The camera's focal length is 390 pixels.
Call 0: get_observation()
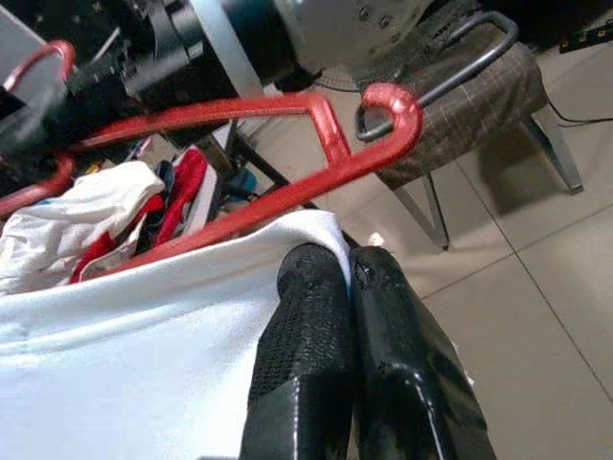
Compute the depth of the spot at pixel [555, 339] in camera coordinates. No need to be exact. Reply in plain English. Estimated at 83 cm.
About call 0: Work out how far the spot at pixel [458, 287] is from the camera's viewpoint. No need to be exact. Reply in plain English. Roughly 105 cm from the viewpoint.
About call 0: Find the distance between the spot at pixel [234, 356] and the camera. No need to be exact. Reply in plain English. 10 cm, roughly.
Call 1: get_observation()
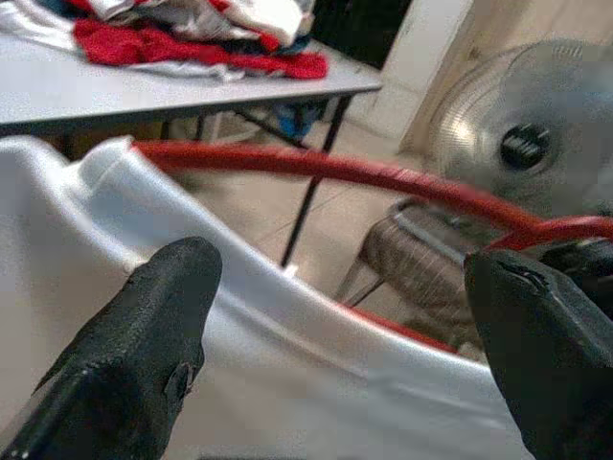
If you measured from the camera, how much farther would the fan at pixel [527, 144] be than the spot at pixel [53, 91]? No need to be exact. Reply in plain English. It's 52 cm deeper.
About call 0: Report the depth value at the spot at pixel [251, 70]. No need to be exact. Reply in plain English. The depth is 15 cm.
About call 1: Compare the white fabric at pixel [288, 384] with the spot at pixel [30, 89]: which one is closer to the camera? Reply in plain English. The white fabric at pixel [288, 384] is in front.
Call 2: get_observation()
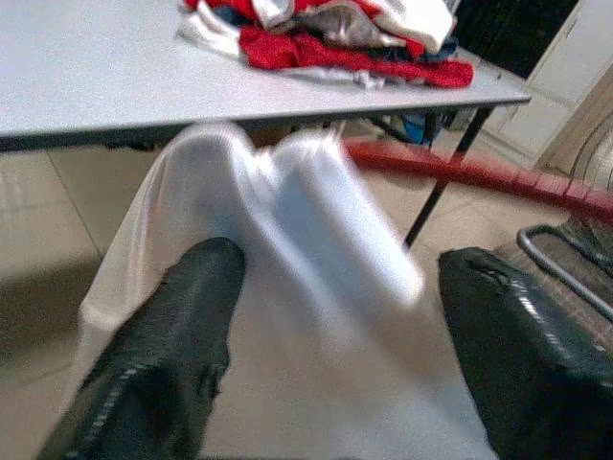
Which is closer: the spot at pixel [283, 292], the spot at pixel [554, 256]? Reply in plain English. The spot at pixel [283, 292].
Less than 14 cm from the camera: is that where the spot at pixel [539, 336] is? yes
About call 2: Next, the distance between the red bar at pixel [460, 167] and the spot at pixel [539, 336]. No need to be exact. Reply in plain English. Roughly 4 cm.
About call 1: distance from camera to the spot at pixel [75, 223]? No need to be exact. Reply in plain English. 10 cm.
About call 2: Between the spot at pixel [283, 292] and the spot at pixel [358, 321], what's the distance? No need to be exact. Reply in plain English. Roughly 2 cm in a straight line.
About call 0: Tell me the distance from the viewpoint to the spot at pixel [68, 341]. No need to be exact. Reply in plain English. It's 13 cm away.
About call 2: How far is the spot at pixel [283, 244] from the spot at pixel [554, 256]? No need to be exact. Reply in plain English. 108 cm or so.
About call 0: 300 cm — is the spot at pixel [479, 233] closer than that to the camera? yes
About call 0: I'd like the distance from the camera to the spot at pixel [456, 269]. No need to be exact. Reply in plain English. The spot at pixel [456, 269] sits about 109 cm away.
